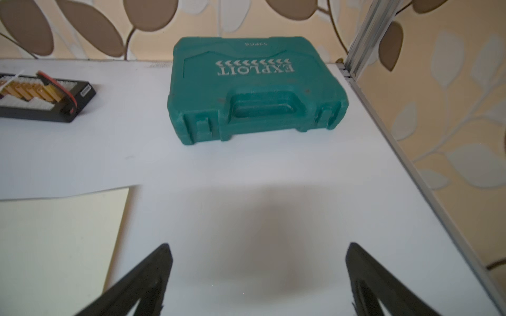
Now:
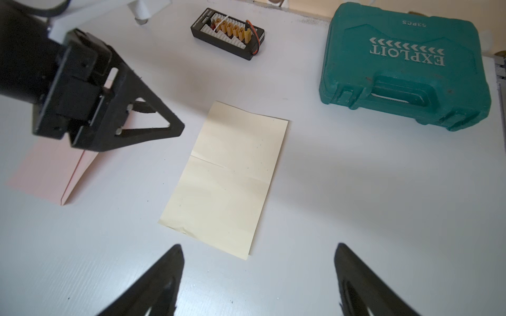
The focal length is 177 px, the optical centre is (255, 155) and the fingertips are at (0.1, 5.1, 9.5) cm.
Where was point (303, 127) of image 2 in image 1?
[160, 185]
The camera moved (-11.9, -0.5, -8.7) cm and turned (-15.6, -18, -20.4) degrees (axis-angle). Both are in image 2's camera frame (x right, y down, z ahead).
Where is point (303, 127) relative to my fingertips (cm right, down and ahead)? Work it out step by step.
Match in image 1: (160, 185)
Lens distortion: small
Corrected for the turn = (160, 185) rotated by (15.6, 18, 20.4) degrees = (226, 114)
Disparity in x = 226 − 303 = -77 px
Pixels from centre = 226 − 255 = -29 px
Depth = (focal length × move right − pixels from centre × move ahead) ÷ disparity = (177 × (-11.9) − (-29) × (-8.7)) ÷ (-77) = (-2106.3 − 252.3) ÷ (-77) = -2358.6 ÷ (-77) = 30.6 cm
Right of the camera ≈ 8.3 cm
Down from the camera ≈ -4.5 cm
From the fingertips = (right, down, depth) − fingertips = (8.3, -4.5, 30.6) − (0.1, 5.1, 9.5) = (8.2, -9.6, 21.1) cm
Would closing now pinch that exact spot? no
